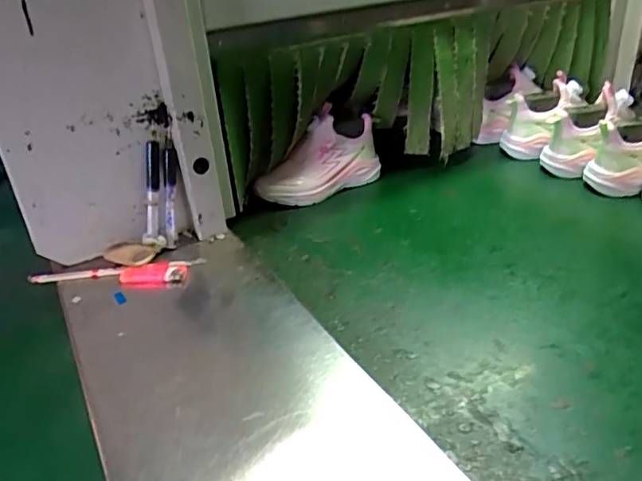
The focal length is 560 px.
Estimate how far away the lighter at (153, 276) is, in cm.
69.5
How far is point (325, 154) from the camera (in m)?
0.851
